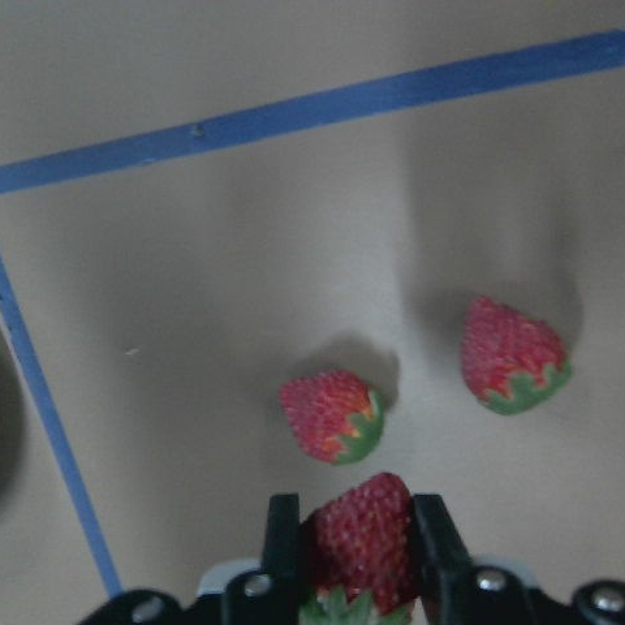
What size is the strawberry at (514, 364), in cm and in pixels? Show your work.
True size ≈ 3.0 cm
Edges: (462, 341), (561, 385)
Size in the image = √((561 − 462)² + (385 − 341)²) = 108 px
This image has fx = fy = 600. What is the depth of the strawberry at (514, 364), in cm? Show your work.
Distance = focal length × true size ÷ size in the image = 600 × 3.0 ÷ 108 = 16.7 cm
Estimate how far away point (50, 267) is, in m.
0.23
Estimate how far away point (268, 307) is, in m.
0.21
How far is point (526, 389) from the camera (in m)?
0.17
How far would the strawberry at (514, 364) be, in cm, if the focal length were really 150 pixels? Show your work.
Distance = focal length × true size ÷ size in the image = 150 × 3.0 ÷ 108 = 4.2 cm
